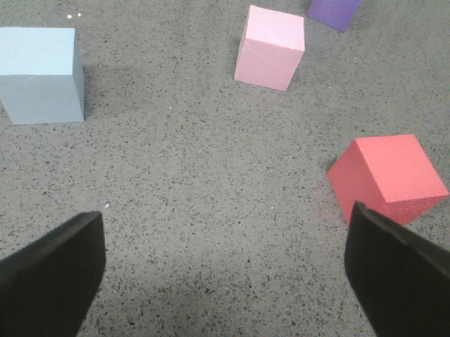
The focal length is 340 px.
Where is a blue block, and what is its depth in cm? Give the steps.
Pixel: (41, 68)
Edges: (42, 28), (42, 122)
Span in pixels = 122 - 28 = 94 px
Actual span ~ 8.2 cm
Depth = focal length * actual span / span in pixels = 340 * 8.2 / 94 = 29.7 cm
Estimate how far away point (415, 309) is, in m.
0.072
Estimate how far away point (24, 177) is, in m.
0.287
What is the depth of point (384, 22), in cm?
52.1
